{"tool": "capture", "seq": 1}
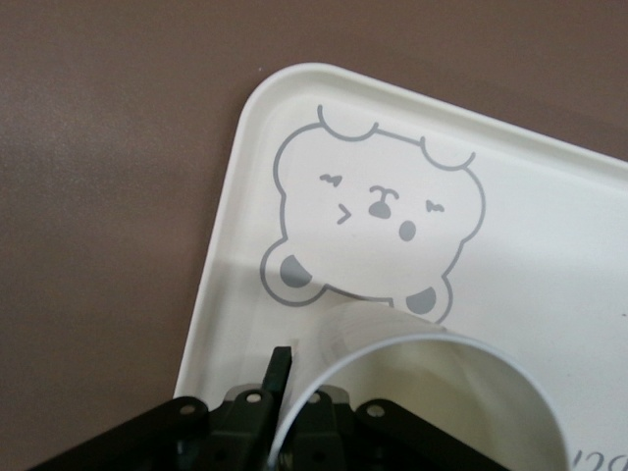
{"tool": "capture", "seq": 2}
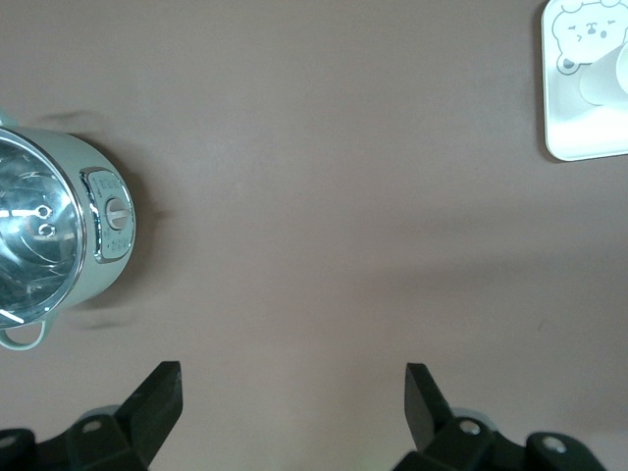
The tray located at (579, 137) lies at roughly 53 cm from the camera.
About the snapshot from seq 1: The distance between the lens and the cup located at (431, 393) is 18 cm.
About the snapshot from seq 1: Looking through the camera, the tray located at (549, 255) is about 19 cm away.
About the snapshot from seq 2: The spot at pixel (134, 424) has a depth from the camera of 12 cm.
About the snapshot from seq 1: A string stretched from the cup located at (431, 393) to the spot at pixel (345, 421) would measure 8 cm.
